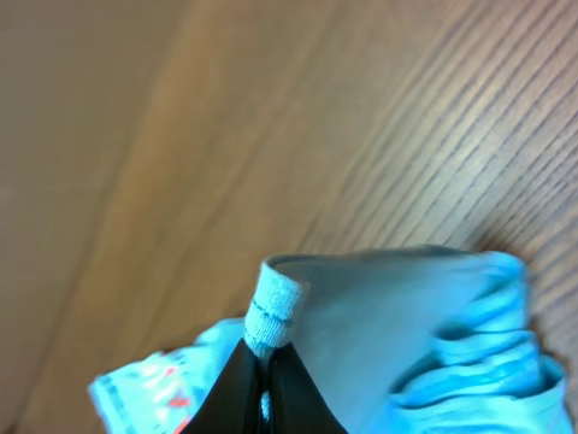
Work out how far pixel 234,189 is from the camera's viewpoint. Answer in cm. ~37.2 centimeters.
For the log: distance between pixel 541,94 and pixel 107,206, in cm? ~47.0 centimeters.
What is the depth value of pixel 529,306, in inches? ~9.5 inches.
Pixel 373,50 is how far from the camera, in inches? ~11.3 inches.
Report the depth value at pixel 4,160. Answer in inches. ~14.4 inches.
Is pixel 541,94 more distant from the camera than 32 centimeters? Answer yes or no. No.
